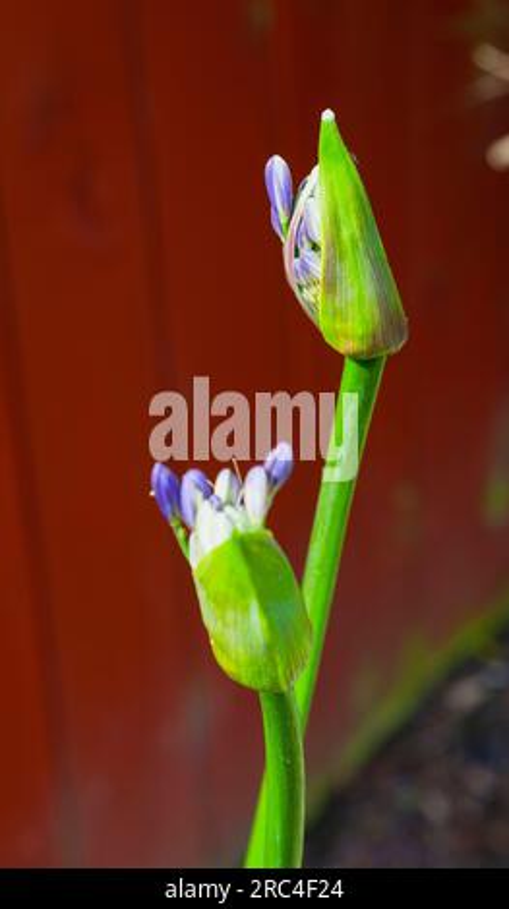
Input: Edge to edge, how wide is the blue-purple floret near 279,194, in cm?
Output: 0.5cm.
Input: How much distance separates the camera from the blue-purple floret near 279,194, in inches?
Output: 18.6in.
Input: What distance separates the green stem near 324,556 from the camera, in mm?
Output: 473mm.
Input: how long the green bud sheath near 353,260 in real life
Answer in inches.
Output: 2.0in.
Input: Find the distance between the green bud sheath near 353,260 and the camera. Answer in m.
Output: 0.451m.
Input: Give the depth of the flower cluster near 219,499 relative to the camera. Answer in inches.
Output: 18.5in.
